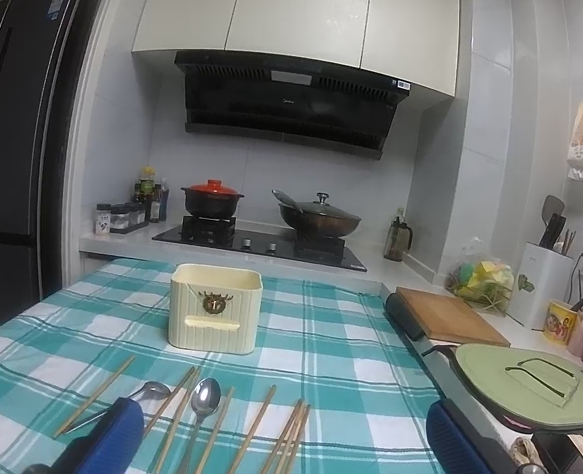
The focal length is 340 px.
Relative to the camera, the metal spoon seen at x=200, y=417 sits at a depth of 38.8 centimetres.
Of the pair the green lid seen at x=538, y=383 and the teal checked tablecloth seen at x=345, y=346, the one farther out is the teal checked tablecloth.
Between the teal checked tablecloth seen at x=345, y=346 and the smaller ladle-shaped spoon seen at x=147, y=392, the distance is 40.8 centimetres.
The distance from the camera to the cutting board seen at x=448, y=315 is 73.8 centimetres.
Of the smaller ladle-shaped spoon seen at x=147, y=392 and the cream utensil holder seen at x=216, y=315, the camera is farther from the cream utensil holder.
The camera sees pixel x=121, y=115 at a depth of 117.1 centimetres.
